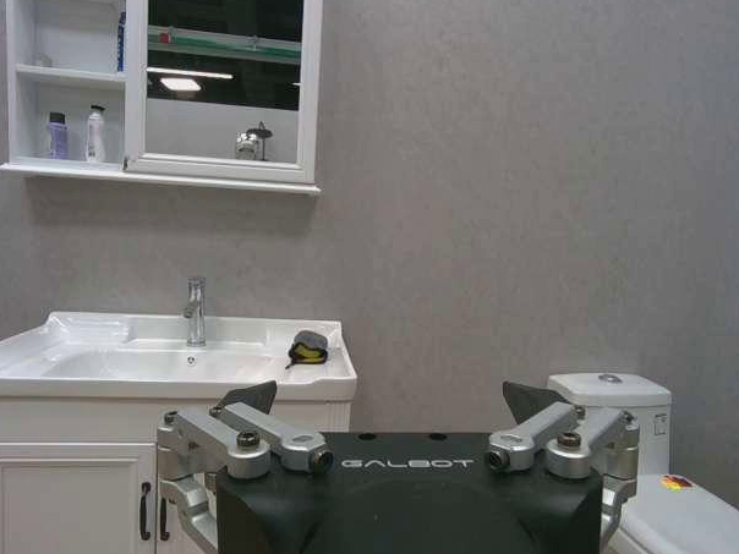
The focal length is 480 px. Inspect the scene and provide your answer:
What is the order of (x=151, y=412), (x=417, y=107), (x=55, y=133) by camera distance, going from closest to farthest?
1. (x=151, y=412)
2. (x=55, y=133)
3. (x=417, y=107)

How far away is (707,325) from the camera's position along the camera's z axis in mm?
1593

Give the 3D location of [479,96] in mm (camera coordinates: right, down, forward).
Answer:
(323, -536, 1417)

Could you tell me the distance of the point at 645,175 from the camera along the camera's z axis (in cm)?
150.6

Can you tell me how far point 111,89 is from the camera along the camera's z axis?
127.2 cm

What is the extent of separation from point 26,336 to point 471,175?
4.140 ft

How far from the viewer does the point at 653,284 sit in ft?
5.085

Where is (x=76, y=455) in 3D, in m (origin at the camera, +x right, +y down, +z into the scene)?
(-0.576, 0.352, 0.924)

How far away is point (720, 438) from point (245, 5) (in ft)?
6.643

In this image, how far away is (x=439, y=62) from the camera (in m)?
1.390

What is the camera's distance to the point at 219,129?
125.4cm

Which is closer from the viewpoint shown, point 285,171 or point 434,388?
point 285,171

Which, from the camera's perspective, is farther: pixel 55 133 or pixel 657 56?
pixel 657 56

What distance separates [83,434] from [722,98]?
6.500 feet

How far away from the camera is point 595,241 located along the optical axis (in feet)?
4.950

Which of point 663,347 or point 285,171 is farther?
point 663,347

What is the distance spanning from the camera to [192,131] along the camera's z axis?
1.244 meters

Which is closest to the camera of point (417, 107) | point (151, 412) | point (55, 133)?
point (151, 412)

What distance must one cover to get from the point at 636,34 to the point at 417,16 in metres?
0.680

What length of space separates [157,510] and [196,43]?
1.099 metres

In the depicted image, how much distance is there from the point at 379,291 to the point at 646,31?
113.6 centimetres

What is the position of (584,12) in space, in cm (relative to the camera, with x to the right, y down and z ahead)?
(63.9, -78.8, 142.2)

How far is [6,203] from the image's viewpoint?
1.273 metres
